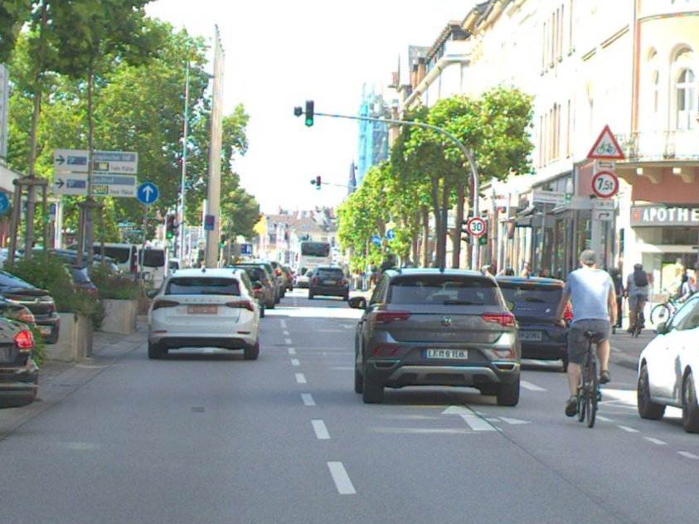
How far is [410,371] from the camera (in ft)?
103

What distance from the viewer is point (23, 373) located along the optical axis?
25714mm

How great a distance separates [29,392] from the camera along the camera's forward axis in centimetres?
2560

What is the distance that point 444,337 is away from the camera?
31.3 metres

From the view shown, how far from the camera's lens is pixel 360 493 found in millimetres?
19620

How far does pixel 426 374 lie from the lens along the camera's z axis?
31345 millimetres
